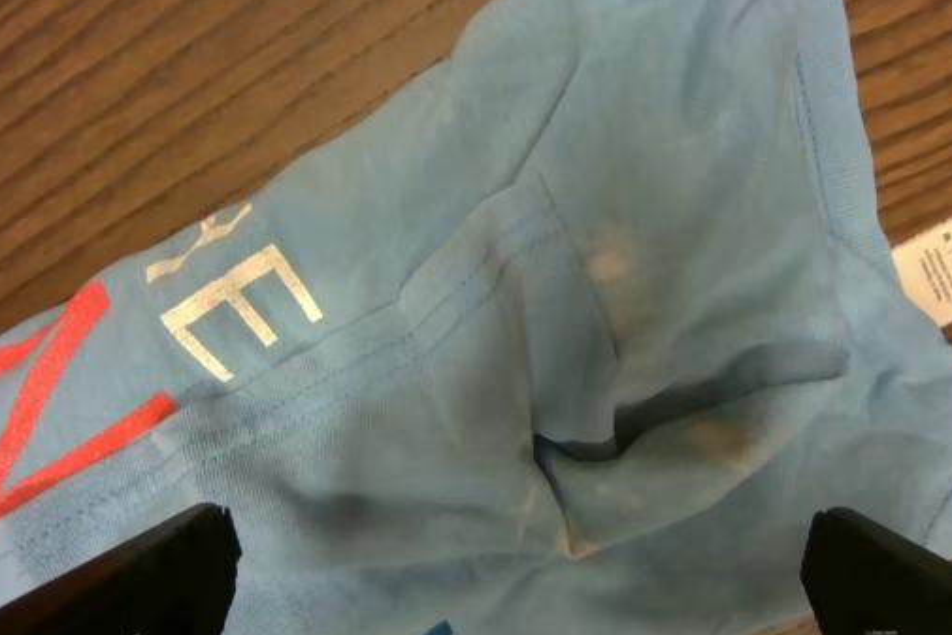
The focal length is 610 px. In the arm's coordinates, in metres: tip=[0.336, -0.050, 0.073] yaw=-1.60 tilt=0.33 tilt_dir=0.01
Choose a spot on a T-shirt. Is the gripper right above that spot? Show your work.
T-shirt: at (523, 362)
Going straight down, the gripper lands at: (524, 426)
Error right in the picture ≈ 0.000 m
Error up in the picture ≈ 0.017 m
Picture right, in the arm's axes = (cos(yaw), sin(yaw)) = (cos(-1.60), sin(-1.60)) = (-0.029, -1.000)
Picture up, in the arm's axes = (-sin(yaw), cos(yaw)) = (1.000, -0.029)
Move = error right × picture right + error up × picture up = 0.000 × (-0.029, -1.000) + 0.017 × (1.000, -0.029) = (0.017, 0.000) m
New position = tip + move = (0.336, -0.050) + (0.017, 0.000) = (0.353, -0.050) m
Length of the move = √(0.017² + 0.000²) = 0.017 m
Lined up (within 0.02 m)? 0.017 < 0.02, so yes
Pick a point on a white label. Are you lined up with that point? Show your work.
White label: at (947, 279)
Going straight down, the gripper lands at: (524, 426)
Error right in the picture ≈ 0.118 m
Error up in the picture ≈ 0.037 m
Picture right, in the arm's axes = (cos(yaw), sin(yaw)) = (cos(-1.60), sin(-1.60)) = (-0.029, -1.000)
Picture up, in the arm's axes = (-sin(yaw), cos(yaw)) = (1.000, -0.029)
Move = error right × picture right + error up × picture up = 0.118 × (-0.029, -1.000) + 0.037 × (1.000, -0.029) = (0.034, -0.119) m
New position = tip + move = (0.336, -0.050) + (0.034, -0.119) = (0.370, -0.169) m
Length of the move = √(0.034² + (-0.119)²) = 0.124 m
Lined up (within 0.02 m)? 0.124 ≥ 0.02, so no
